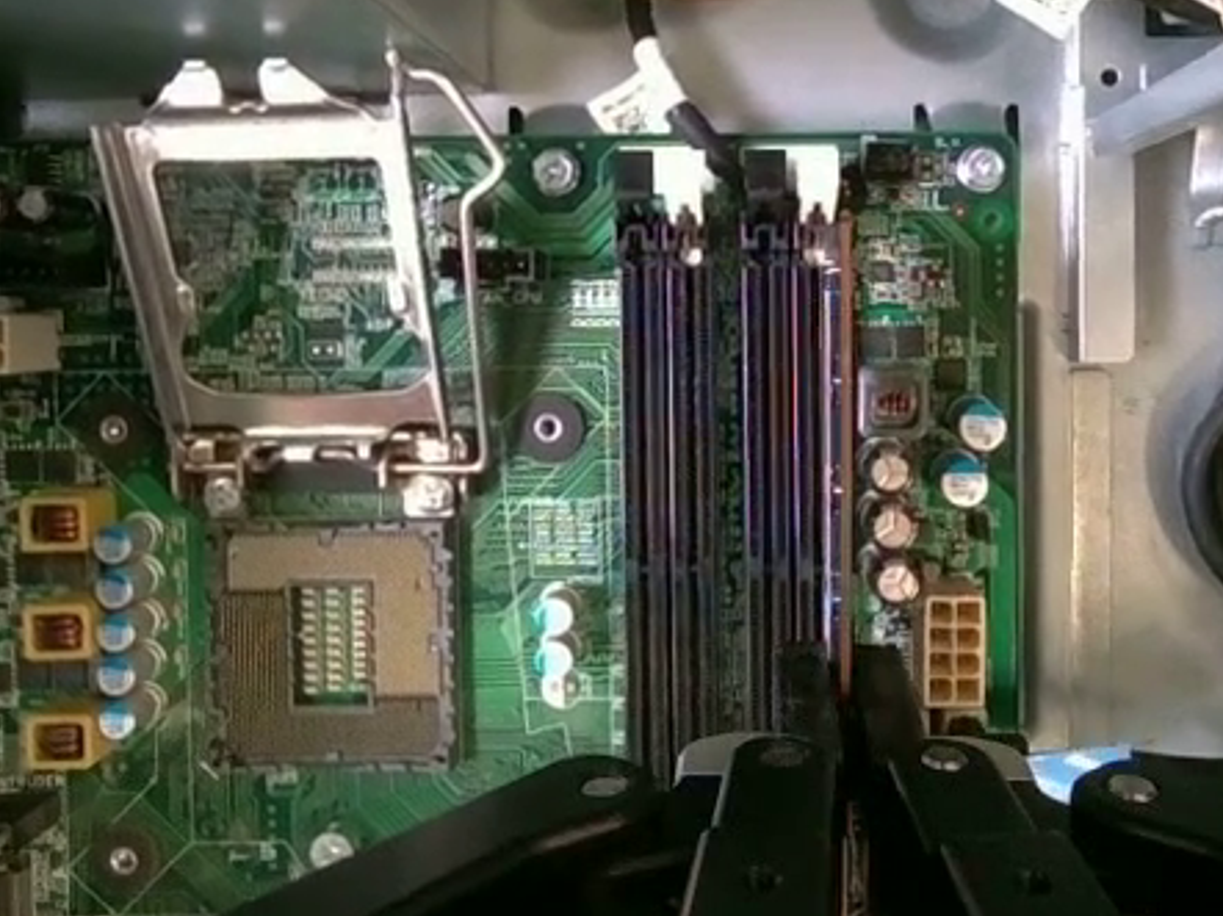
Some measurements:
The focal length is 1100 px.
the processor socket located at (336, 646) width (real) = 4 cm
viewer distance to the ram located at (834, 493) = 18 cm
